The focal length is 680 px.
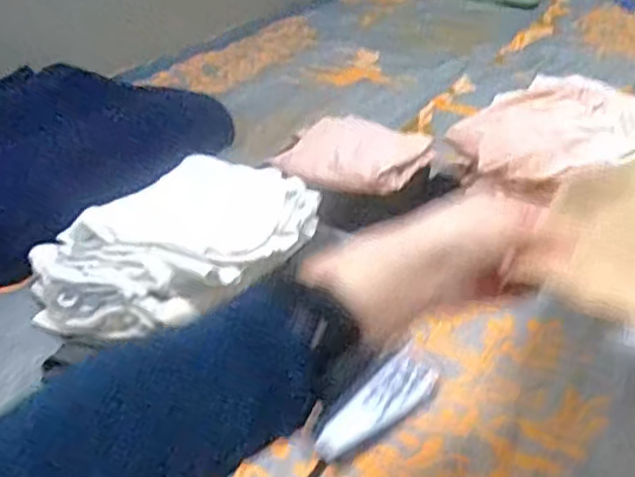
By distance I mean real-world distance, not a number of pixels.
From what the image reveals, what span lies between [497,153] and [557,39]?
92.6cm

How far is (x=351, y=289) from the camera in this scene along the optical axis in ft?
1.137

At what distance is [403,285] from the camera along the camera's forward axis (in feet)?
1.173

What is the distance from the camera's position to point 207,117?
1.099m

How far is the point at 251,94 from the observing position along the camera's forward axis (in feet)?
4.277

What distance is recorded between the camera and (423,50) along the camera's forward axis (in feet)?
4.971

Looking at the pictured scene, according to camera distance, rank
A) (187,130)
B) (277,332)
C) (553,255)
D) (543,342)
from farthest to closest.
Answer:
(187,130), (543,342), (553,255), (277,332)

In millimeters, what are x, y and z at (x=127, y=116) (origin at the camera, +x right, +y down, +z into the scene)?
(-275, -179, 1027)

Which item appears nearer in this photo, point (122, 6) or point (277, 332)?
point (277, 332)

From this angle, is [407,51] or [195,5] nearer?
[407,51]

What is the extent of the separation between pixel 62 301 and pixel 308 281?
1.478ft

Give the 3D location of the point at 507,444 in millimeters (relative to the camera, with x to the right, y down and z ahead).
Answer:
(181, 196, 635)

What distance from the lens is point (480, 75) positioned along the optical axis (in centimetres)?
146.8

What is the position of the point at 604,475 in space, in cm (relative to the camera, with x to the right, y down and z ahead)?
(26.2, 21.6, 60.1)

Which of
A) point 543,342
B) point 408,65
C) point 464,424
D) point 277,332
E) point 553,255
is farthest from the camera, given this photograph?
point 408,65

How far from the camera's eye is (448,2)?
1842mm

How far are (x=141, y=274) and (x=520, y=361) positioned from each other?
40.1 cm

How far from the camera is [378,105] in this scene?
1.305m

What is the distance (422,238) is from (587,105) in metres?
0.704

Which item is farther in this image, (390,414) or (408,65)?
(408,65)

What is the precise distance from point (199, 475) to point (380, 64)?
4.125 feet

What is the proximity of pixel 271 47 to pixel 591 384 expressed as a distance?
106.5cm

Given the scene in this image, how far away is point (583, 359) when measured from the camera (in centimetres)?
71.6
